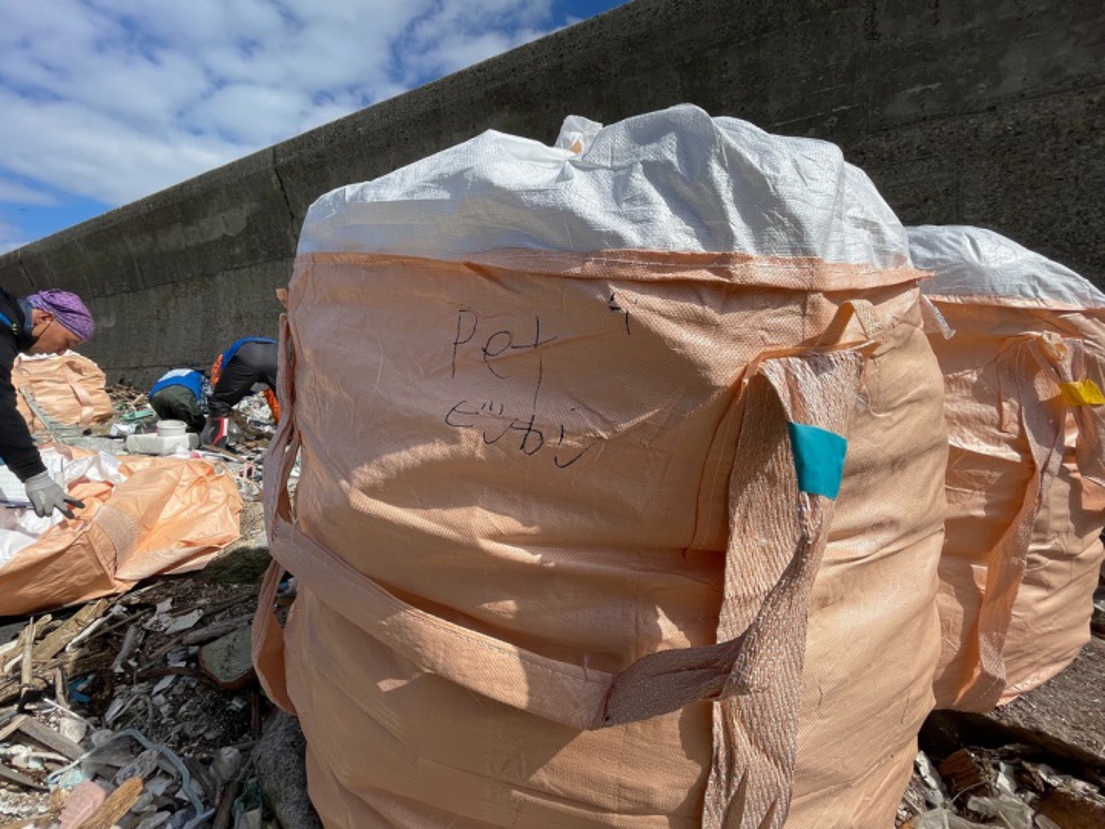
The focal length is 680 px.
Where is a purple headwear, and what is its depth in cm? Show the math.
Location: (65, 310)
Edge pixels: (32, 293), (94, 329)
Span in pixels = √((94 − 32)² + (329 − 293)²) = 72 px
Real span ≈ 25.7 cm
Depth = focal length × real span / span in pixels = 680 × 25.7 / 72 = 242.7 cm
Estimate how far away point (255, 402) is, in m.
3.54
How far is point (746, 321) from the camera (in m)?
0.82
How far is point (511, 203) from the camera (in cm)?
85.0
